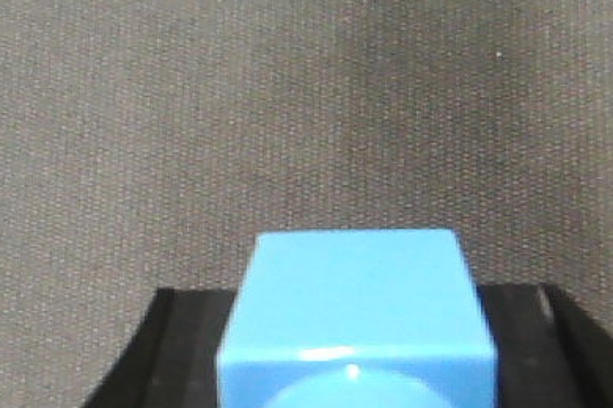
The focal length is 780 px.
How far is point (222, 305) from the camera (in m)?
0.106
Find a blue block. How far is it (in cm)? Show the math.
Position in the image: (359, 355)
Endpoints: (219, 383), (494, 383)
Apparent span = 494 − 219 = 275 px
Actual span ≈ 2.8 cm
Distance = focal length × actual span ÷ apparent span = 780 × 2.8 ÷ 275 = 7.9 cm
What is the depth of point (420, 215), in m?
0.225
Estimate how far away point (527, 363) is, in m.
0.094
